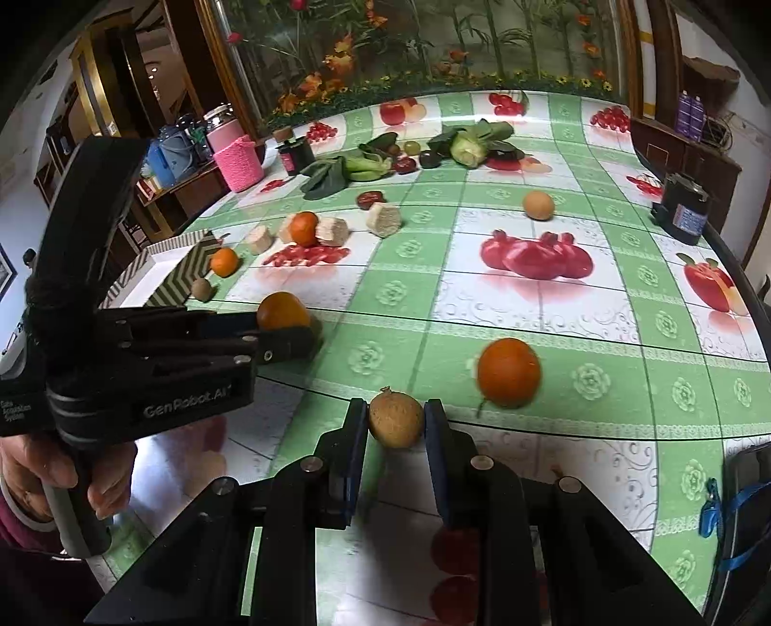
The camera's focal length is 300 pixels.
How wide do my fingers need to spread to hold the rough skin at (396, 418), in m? 0.021
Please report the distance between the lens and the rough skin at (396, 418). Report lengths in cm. 10.6
